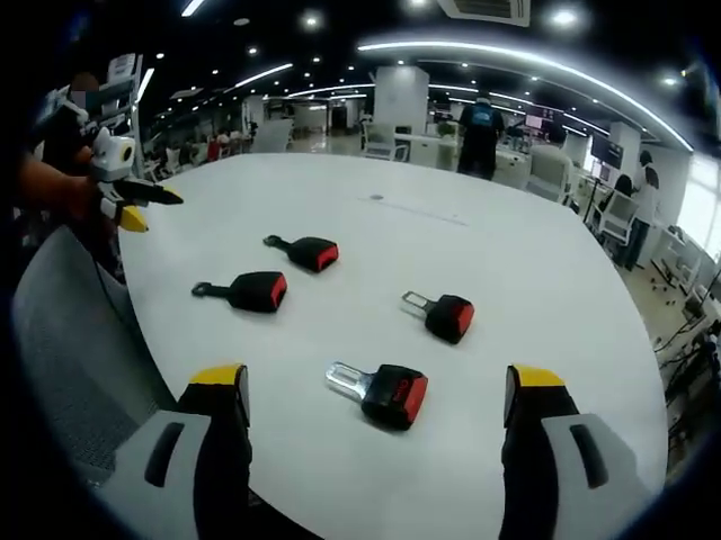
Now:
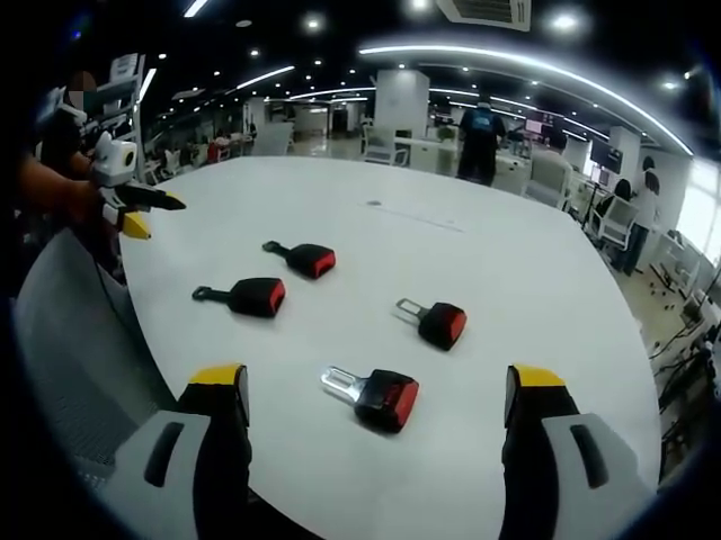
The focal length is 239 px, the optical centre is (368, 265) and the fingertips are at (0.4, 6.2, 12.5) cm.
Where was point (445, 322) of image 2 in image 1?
[452, 315]
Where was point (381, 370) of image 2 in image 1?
[388, 365]
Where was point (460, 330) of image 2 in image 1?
[468, 323]
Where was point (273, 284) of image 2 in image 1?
[274, 278]
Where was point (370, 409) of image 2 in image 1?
[377, 406]
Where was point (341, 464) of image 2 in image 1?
[348, 463]
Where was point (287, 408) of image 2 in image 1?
[291, 406]
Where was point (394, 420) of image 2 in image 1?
[404, 416]
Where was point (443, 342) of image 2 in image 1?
[450, 335]
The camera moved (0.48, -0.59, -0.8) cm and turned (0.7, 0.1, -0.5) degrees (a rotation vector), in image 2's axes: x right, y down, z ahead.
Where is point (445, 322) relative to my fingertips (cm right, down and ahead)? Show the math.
Match in image 1: (452, 315)
Lens distortion: small
Corrected for the turn = (452, 315) rotated by (-0.7, -0.1, 0.5) degrees = (451, 319)
Disparity in x = 451 - 445 = 6 px, too small to triangulate
Depth ≈ 26.4 cm
Right of the camera ≈ 9.0 cm
Down from the camera ≈ 6.6 cm
From the fingertips = (right, down, depth) - fingertips = (9.0, 6.6, 26.4) - (0.4, 6.2, 12.5) = (8.6, 0.4, 13.9) cm
Between the fingers? no
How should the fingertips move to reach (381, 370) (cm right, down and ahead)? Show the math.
Match in image 1: (388, 365)
Lens distortion: small
Corrected for the turn = (388, 365) rotated by (-0.7, -0.1, 0.5) degrees = (387, 369)
Disparity in x = 387 - 381 = 6 px, too small to triangulate
Depth ≈ 21.2 cm
Right of the camera ≈ 1.3 cm
Down from the camera ≈ 10.0 cm
From the fingertips = (right, down, depth) - fingertips = (1.3, 10.0, 21.2) - (0.4, 6.2, 12.5) = (0.9, 3.8, 8.7) cm
Between the fingers? no
